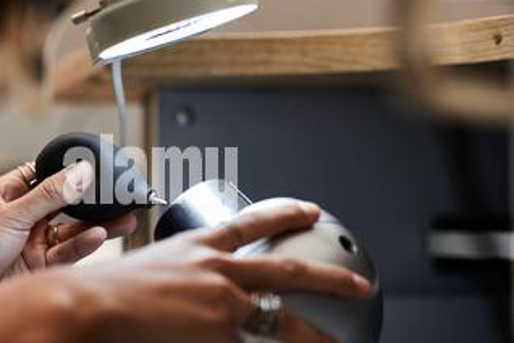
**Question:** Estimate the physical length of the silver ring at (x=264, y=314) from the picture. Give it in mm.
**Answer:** 24 mm

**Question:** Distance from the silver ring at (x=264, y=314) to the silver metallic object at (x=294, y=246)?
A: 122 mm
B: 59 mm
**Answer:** B

